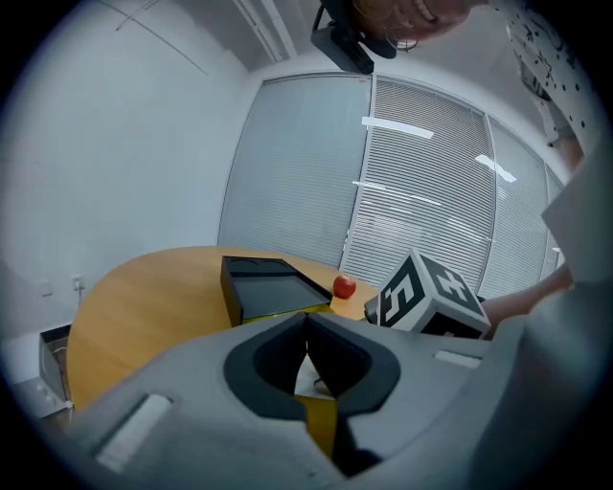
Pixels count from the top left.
farthest of the surface at [269, 198] and the surface at [299, 285]: The surface at [269, 198].
nearer the camera, the surface at [400, 317] or the surface at [209, 229]: The surface at [400, 317].
more distant: the surface at [248, 268] or the surface at [345, 143]: The surface at [345, 143].
viewer distance to the surface at [365, 274]: 937mm.
line length the surface at [248, 268] to the surface at [345, 143]: 1058mm.
